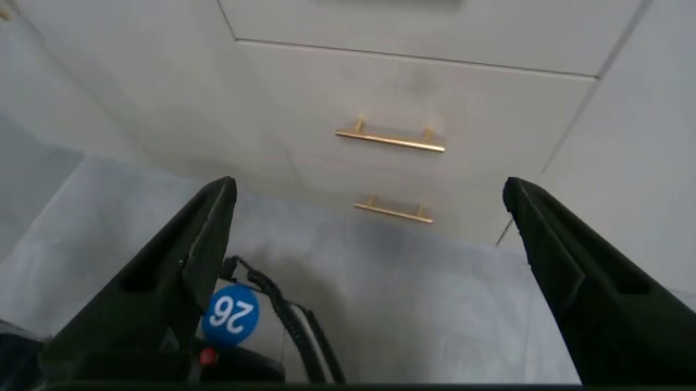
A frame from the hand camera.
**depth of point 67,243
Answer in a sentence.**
The camera is separated from point 67,243 by 955 mm.

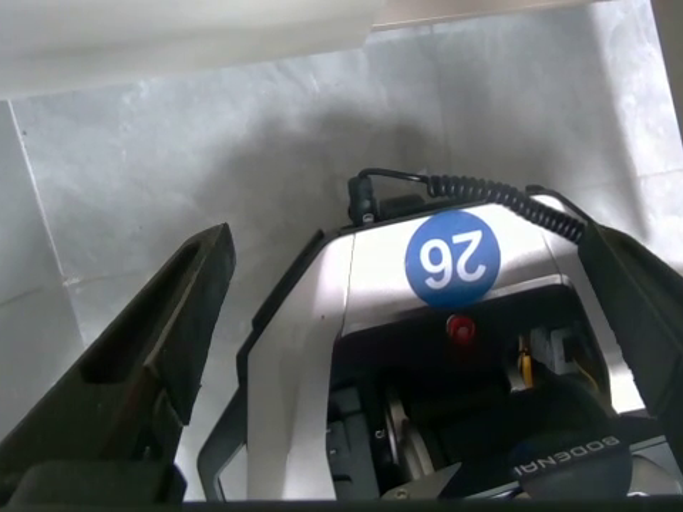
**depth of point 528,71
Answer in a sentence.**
The camera is separated from point 528,71 by 624 mm.

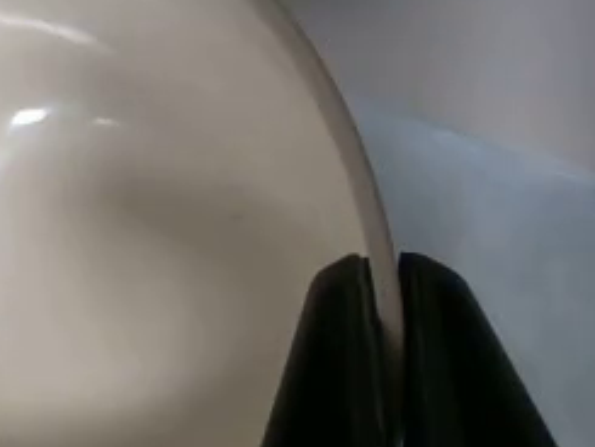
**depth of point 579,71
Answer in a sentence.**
The camera is separated from point 579,71 by 449 mm.

